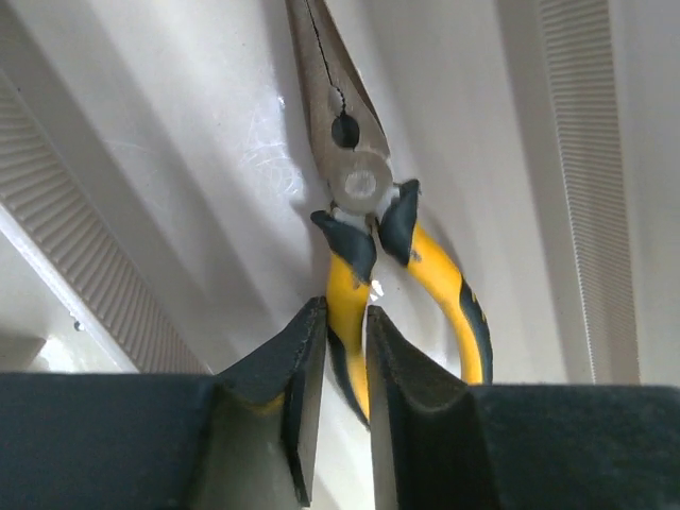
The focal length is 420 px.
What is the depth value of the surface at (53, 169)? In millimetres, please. 97
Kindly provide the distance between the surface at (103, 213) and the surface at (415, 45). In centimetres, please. 10.4
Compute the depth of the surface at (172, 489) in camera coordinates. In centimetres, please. 2.9
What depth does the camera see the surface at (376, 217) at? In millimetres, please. 125
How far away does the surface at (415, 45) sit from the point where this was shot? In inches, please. 5.1
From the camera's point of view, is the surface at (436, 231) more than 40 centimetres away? Nope
